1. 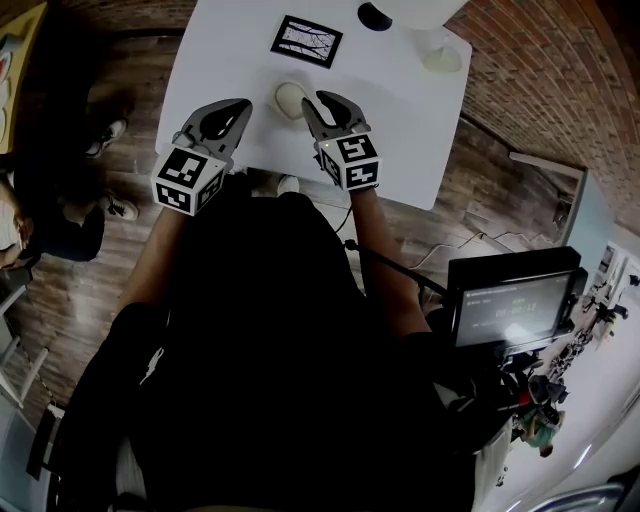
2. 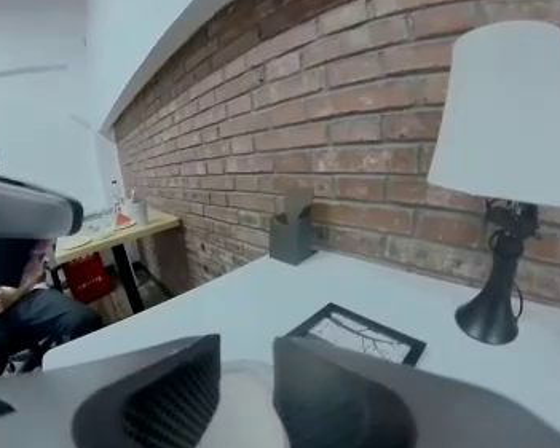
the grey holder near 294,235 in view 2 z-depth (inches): 20.2
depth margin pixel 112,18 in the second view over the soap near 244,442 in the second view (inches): 27.7
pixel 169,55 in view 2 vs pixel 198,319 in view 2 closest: pixel 198,319 in view 2
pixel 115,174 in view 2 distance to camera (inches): 73.3
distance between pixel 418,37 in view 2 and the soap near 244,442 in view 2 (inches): 23.8
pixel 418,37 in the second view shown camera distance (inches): 12.9
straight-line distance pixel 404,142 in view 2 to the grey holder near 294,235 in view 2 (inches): 11.0
